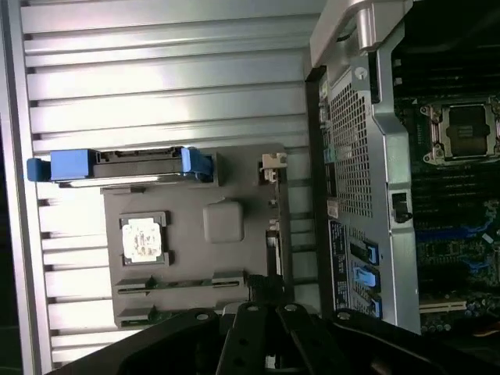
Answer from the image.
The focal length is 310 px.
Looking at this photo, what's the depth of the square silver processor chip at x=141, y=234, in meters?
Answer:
0.351
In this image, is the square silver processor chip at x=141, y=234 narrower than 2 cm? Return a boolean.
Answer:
false
